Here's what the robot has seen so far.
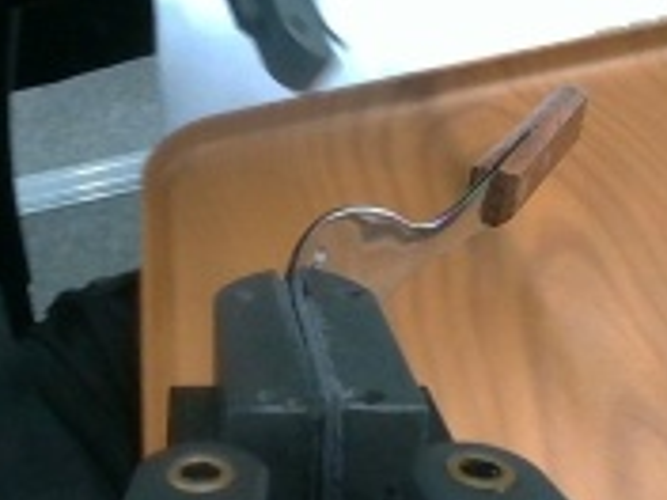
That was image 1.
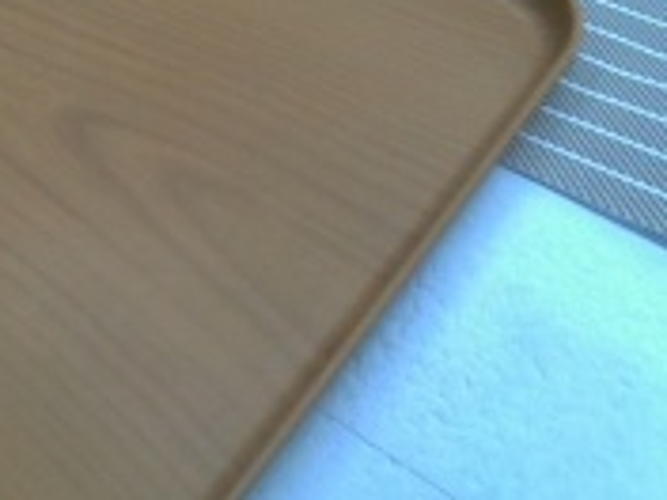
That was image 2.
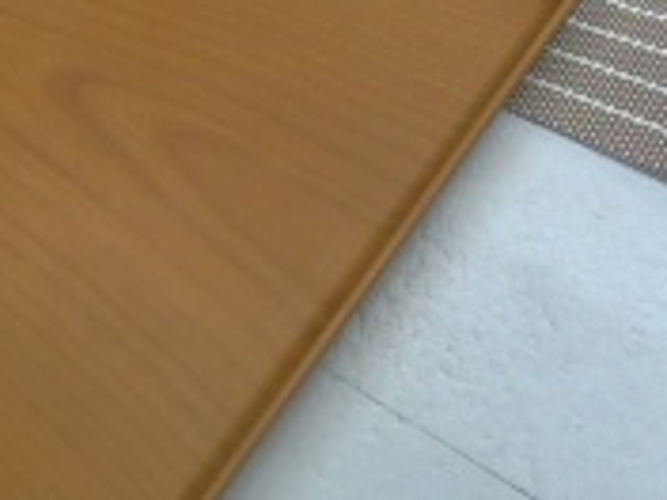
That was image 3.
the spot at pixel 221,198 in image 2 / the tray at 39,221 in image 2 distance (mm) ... 50
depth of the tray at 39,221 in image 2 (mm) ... 216
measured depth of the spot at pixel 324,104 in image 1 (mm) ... 363
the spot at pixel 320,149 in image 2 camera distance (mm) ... 233
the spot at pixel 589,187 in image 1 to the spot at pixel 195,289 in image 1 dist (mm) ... 149
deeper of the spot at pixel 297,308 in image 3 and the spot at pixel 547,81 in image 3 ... spot at pixel 547,81 in image 3
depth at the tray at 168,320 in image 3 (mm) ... 192
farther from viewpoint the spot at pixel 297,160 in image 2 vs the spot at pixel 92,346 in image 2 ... spot at pixel 297,160 in image 2
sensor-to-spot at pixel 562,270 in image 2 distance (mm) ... 219
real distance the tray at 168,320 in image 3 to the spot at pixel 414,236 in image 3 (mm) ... 64
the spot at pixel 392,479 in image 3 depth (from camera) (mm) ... 178
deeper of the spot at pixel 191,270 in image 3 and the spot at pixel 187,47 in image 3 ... spot at pixel 187,47 in image 3
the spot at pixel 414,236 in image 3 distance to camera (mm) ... 209
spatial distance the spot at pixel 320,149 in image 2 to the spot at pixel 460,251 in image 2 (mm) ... 48
